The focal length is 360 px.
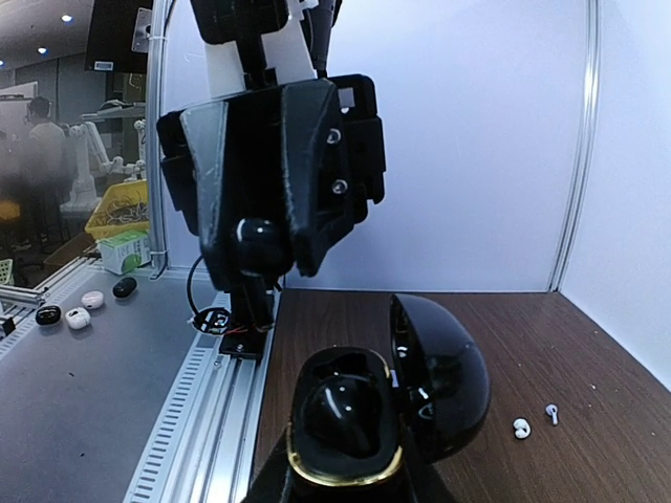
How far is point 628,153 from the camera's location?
59.3 centimetres

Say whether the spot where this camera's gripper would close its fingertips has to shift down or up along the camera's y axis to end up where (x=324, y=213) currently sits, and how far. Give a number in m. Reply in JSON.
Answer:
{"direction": "up", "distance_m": 0.069}

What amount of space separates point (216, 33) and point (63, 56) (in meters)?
5.022

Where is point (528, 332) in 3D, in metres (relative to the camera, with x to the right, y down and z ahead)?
(0.374, 0.166, 0.627)

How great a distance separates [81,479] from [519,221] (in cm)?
96.0

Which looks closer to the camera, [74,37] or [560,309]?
[560,309]

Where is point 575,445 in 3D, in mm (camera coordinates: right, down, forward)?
(312, 262, 351)

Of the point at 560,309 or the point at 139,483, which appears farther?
the point at 560,309

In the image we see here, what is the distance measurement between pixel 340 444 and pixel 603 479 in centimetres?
46.0

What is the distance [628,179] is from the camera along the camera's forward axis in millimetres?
599

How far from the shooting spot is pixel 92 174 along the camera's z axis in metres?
1.084

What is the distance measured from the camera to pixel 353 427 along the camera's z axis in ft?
0.253

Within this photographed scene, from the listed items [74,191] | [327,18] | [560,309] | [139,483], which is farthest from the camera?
[74,191]

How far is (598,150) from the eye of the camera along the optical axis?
27.45 inches

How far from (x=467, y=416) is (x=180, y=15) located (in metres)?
0.823

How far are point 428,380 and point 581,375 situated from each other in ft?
1.937

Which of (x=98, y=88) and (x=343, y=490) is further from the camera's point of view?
(x=98, y=88)

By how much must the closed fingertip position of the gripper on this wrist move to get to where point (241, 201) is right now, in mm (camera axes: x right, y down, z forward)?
(-30, -68, 6)

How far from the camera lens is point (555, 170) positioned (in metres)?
0.762

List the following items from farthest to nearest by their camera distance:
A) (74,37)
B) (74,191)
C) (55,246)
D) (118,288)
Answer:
(74,37) → (55,246) → (74,191) → (118,288)

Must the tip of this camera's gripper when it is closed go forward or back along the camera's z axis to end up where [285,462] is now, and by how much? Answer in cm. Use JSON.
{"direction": "back", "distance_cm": 1.8}

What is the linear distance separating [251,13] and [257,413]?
1.391 ft

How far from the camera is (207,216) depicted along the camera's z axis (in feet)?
0.280

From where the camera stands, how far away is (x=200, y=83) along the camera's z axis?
2.115ft

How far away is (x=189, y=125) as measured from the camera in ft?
0.377

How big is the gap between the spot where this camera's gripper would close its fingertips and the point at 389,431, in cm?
1.9

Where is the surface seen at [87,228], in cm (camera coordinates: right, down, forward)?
(-70.9, -5.7, 82.3)
